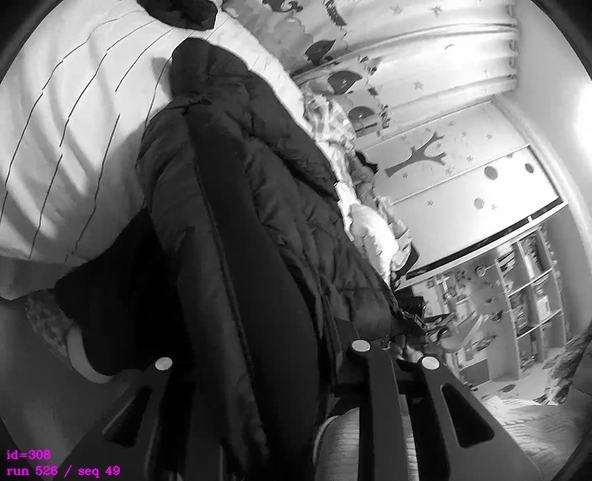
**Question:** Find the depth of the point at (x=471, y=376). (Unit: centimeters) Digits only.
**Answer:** 133.9

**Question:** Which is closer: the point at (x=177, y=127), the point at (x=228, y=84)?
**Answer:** point at (x=177, y=127)

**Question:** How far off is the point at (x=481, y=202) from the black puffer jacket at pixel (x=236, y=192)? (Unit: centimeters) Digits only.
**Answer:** 196.8

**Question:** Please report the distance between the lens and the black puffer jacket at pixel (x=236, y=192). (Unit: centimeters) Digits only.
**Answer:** 11.4

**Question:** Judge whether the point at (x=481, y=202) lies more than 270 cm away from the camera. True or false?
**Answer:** false

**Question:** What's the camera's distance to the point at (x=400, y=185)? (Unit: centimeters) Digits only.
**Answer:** 172.9

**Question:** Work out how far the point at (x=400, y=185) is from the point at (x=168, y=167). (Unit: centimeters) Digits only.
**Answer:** 193.8

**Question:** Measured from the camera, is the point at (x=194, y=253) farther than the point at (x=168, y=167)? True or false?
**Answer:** false

